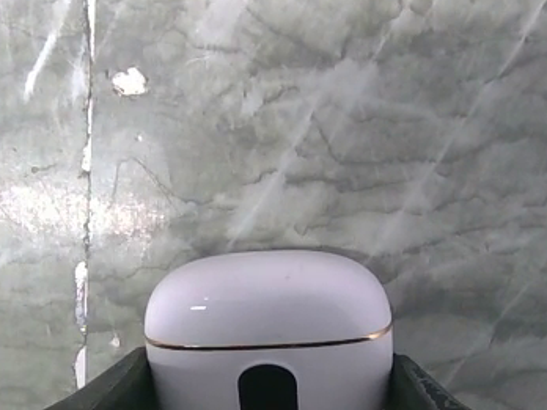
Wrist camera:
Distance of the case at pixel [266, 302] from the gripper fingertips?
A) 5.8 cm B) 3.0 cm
B
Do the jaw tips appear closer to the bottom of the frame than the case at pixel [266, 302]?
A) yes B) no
A
